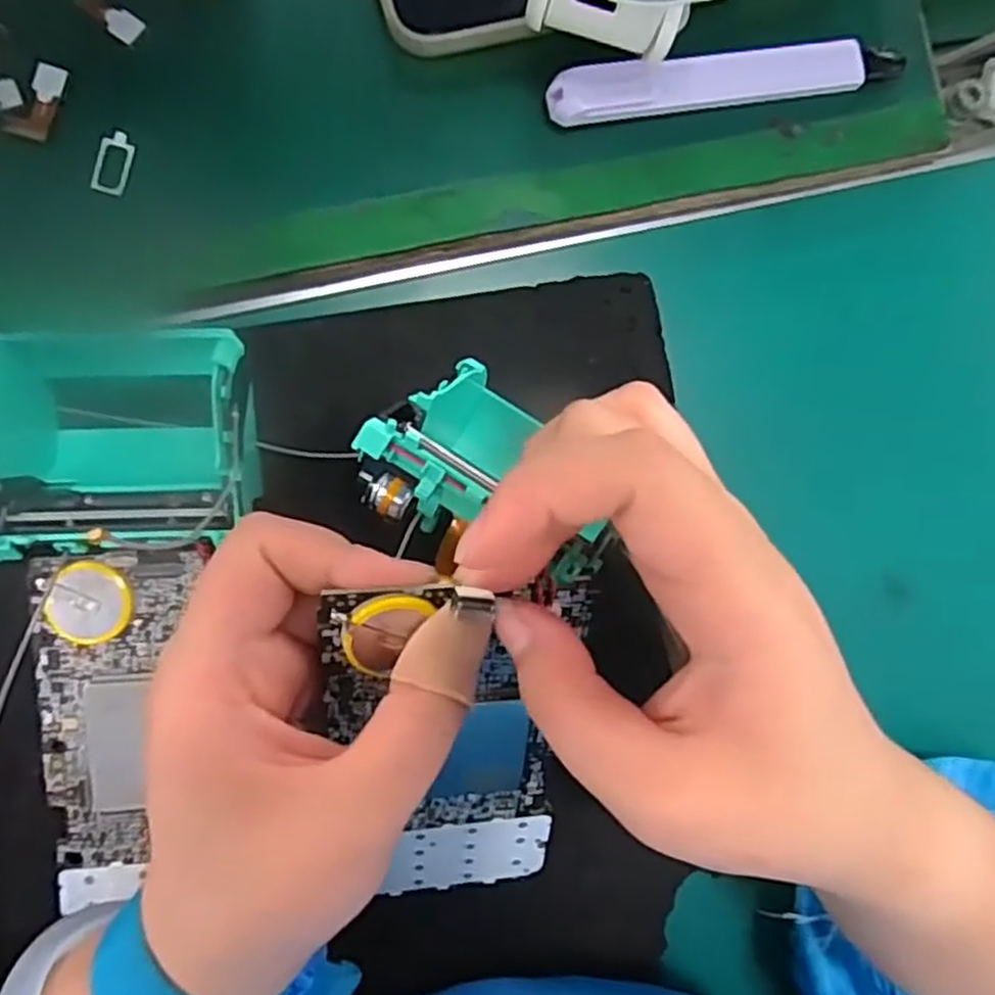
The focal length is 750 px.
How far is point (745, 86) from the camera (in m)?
0.242
